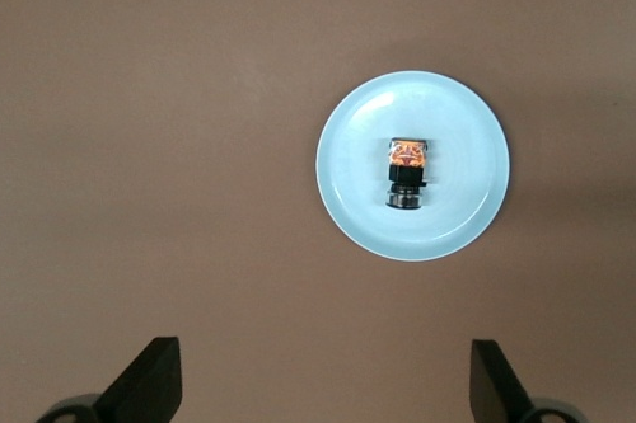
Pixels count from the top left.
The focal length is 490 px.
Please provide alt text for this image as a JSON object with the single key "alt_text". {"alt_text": "A small black and orange object lying on a round light blue plate, with two dark gripper fingers at the bottom of the view."}
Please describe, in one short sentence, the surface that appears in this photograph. The surface is plain, smooth and brown.
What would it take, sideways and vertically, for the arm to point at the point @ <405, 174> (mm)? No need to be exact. right by 56 millimeters, up by 41 millimeters
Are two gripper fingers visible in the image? Yes, two are visible.
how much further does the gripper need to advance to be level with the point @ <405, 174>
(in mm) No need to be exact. around 306 millimeters
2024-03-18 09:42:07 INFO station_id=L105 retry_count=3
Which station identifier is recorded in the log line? L105
